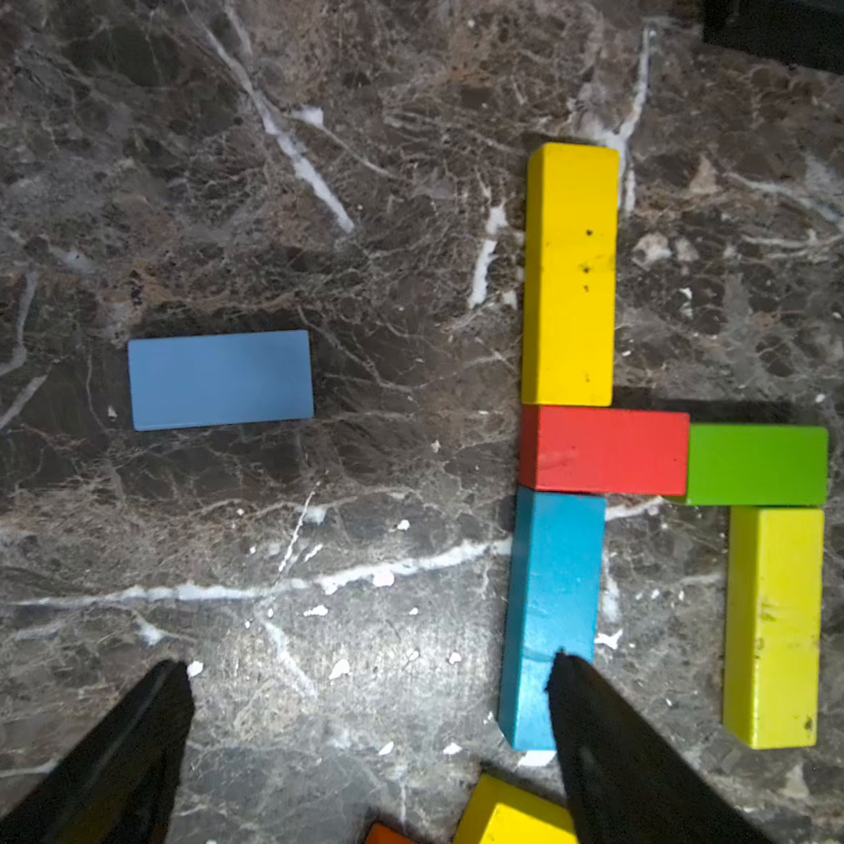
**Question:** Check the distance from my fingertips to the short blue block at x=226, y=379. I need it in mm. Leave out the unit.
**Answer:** 101

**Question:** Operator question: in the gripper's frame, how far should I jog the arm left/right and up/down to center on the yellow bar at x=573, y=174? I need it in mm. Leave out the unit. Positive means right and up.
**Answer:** 77, 82

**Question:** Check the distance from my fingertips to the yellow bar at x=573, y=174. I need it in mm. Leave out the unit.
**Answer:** 171

